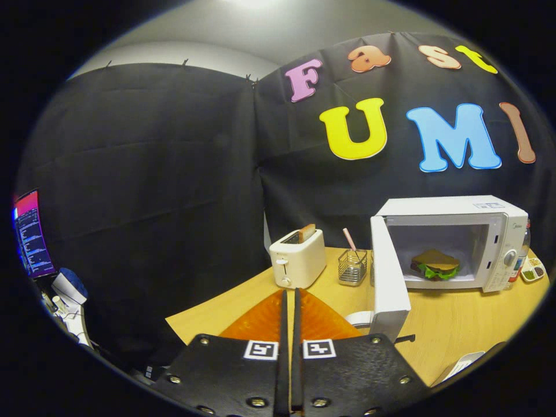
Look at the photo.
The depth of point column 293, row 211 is 983 mm.
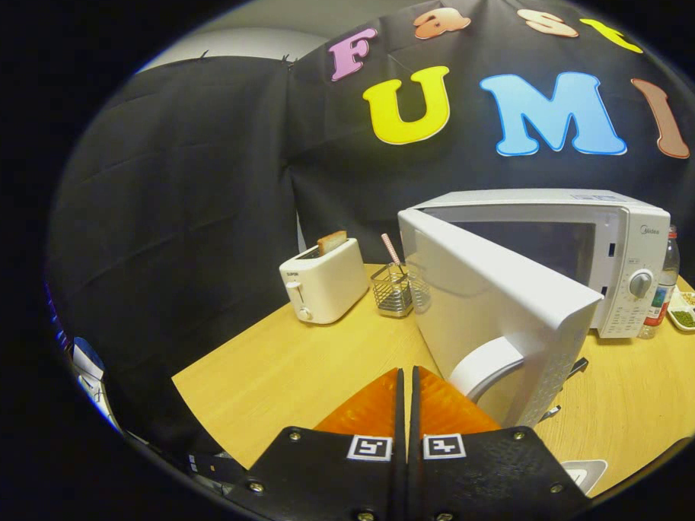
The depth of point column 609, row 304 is 188 mm.
